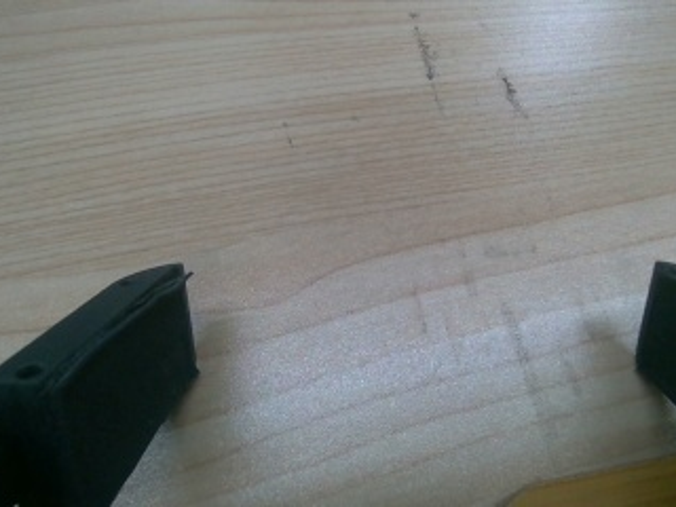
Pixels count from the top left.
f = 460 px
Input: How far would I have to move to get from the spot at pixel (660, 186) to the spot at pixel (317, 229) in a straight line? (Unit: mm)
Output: 88
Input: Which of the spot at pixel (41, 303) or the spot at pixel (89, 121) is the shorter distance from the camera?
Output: spot at pixel (41, 303)
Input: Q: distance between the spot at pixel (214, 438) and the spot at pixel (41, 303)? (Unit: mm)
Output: 52
